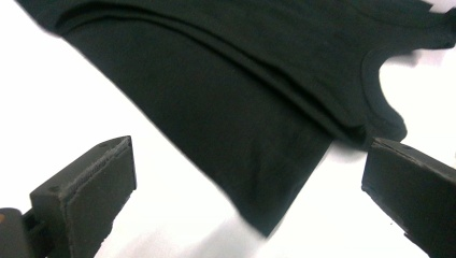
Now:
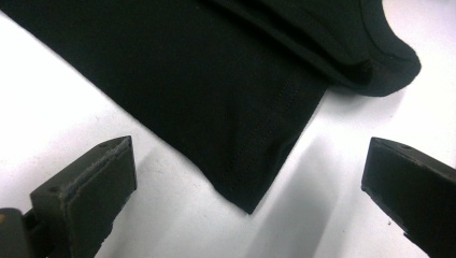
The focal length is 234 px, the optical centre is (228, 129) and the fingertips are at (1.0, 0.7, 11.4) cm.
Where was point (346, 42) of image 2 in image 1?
[349, 107]
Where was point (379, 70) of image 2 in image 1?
[372, 132]
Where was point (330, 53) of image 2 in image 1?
[335, 115]
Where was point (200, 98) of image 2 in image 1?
[233, 143]
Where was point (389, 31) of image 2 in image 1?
[384, 101]
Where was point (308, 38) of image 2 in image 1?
[318, 102]
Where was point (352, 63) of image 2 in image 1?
[351, 126]
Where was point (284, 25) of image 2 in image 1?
[300, 90]
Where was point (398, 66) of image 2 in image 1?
[389, 130]
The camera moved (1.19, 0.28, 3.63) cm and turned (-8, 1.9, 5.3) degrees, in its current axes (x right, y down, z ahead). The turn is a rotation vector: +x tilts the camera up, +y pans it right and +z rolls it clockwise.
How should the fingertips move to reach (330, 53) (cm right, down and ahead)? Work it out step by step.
In image 1: (335, 115)
Lens distortion: small
With the camera's turn undone = (335, 115) rotated by (8, -1.9, -5.3) degrees = (325, 73)
Shift in y = 73 - 53 = 20 px
Pixels from centre = 73 - 129 = -56 px
Depth = (focal length * move down - pixels from centre * move ahead) / shift = (234 * 0.28 - (-56) * 3.63) / 20 = (65.52 - (-203.28)) / 20 = 268.8 / 20 = 13.4 cm
Right of the camera = (x - centre x) * depth / focal length = (330 - 228) * 13.4 / 234 = 5.8 cm
Down from the camera = (y - centre y) * depth / focal length = (53 - 129) * 13.4 / 234 = -4.4 cm
From the fingertips = (right, down, depth) - fingertips = (5.8, -4.4, 13.4) - (1.0, 0.7, 11.4) = (4.8, -5.1, 2.0) cm
If I closed now, would that point be between the fingertips? no
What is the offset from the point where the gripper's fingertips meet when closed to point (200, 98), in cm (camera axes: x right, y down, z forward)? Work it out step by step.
In image 1: (233, 143)
Lens distortion: small
With the camera's turn undone = (233, 143) rotated by (8, -1.9, -5.3) degrees = (225, 110)
Shift in x = 225 - 200 = 25 px
Pixels from centre = 225 - 228 = -3 px
Depth = (focal length * move right - pixels from centre * move ahead) / shift = (234 * 1.19 - (-3) * 3.63) / 25 = (278.46 - (-10.89)) / 25 = 289.35 / 25 = 11.6 cm
Right of the camera = (x - centre x) * depth / focal length = (200 - 228) * 11.6 / 234 = -1.4 cm
Down from the camera = (y - centre y) * depth / focal length = (98 - 129) * 11.6 / 234 = -1.5 cm
From the fingertips = (right, down, depth) - fingertips = (-1.4, -1.5, 11.6) - (1.0, 0.7, 11.4) = (-2.4, -2.2, 0.2) cm
If I closed now, would that point be between the fingertips? no
